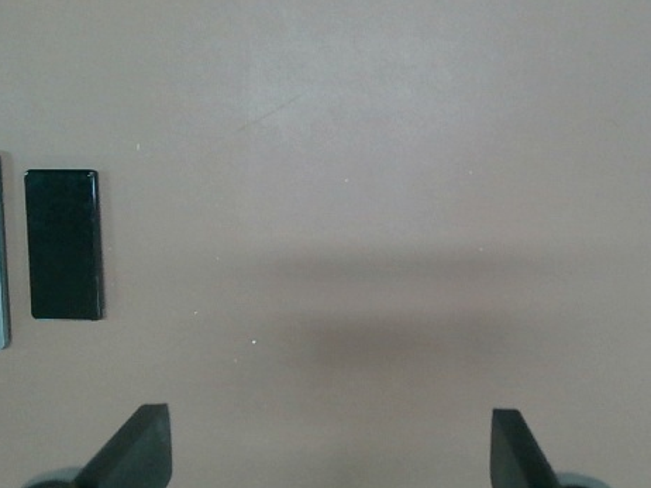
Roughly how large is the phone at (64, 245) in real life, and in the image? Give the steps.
Real size ≈ 15.7 cm
Edges: (61, 170), (67, 319)
Size in pixels = √((67 - 61)² + (319 - 170)²) = 149 px
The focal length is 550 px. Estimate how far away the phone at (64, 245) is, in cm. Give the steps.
Depth = focal length · real size / size in pixels = 550 · 15.7 / 149 = 58.0 cm
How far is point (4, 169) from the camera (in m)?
0.560
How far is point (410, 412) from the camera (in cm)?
58.8
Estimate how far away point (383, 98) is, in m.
0.548
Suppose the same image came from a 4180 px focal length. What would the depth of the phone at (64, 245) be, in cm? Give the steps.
Depth = focal length · real size / size in pixels = 4180 · 15.7 / 149 = 440.4 cm
